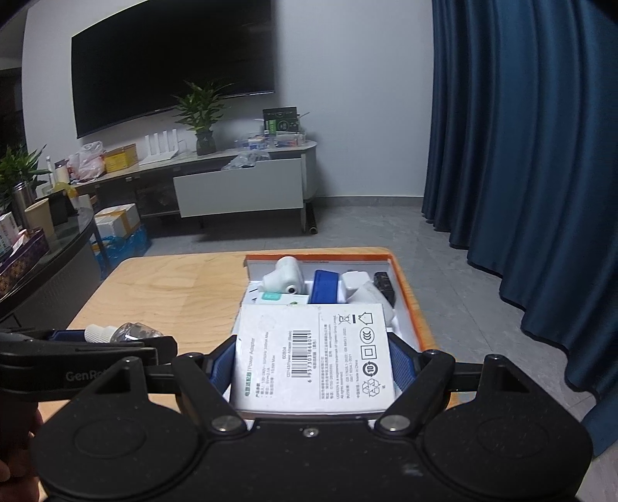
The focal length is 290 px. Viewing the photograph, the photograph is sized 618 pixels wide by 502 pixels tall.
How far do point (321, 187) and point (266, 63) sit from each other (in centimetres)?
83.3

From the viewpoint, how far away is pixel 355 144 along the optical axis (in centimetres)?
157.3

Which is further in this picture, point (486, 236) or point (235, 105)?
point (235, 105)

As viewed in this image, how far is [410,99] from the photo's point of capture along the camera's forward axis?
4.560ft

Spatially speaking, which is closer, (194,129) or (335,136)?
(194,129)

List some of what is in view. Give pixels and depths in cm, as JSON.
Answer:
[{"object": "white adapter box", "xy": [313, 357], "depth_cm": 11.9}]

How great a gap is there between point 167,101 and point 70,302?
4.217 feet

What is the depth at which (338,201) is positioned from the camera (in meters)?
1.78

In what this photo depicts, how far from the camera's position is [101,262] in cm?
76.7

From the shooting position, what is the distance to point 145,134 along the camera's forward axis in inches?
55.92

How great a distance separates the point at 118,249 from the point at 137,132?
0.82m

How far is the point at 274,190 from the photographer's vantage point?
1240 mm

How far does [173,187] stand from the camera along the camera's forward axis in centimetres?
137.0

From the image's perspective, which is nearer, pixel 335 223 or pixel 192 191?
pixel 192 191

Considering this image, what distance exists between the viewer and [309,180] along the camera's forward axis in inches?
53.72

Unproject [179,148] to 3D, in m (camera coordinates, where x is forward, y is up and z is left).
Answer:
(1.479, 0.732, 0.790)

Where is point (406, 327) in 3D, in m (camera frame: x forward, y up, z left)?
(0.329, -0.067, -0.114)

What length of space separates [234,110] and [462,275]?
147.2 cm
